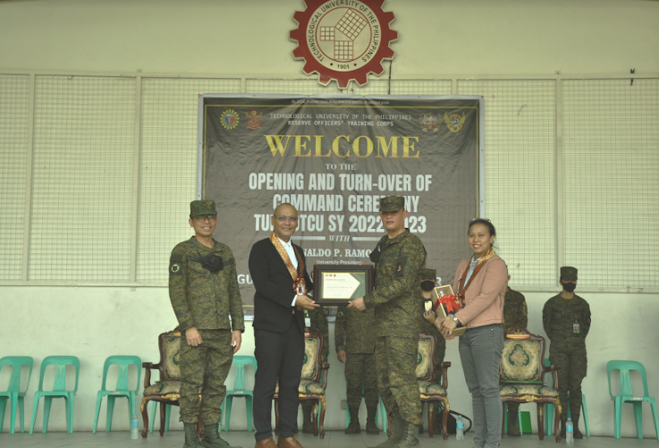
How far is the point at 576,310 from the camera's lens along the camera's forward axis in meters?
6.48

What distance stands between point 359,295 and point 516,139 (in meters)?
3.47

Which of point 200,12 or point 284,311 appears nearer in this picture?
point 284,311

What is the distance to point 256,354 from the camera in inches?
172

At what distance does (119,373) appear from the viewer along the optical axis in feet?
21.6

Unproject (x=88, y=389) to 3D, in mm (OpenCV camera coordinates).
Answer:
(-2565, 1757, 6742)

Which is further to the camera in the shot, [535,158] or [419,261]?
[535,158]

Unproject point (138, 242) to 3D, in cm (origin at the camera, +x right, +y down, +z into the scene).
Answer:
(-210, 21, 697)

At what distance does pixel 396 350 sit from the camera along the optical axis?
4363mm

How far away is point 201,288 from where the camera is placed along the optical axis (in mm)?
4484

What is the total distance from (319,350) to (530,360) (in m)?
2.09

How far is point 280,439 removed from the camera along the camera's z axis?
4.39 metres

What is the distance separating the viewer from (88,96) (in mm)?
7098

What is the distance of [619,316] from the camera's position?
6855 mm

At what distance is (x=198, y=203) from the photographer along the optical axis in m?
4.54

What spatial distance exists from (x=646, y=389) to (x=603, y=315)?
848 millimetres

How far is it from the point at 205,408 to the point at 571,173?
15.7 ft

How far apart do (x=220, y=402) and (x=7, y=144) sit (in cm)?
433

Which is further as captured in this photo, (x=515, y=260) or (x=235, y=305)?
(x=515, y=260)

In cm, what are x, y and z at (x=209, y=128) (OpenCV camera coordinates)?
(-133, -106, 704)

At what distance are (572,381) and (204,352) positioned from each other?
3.91m
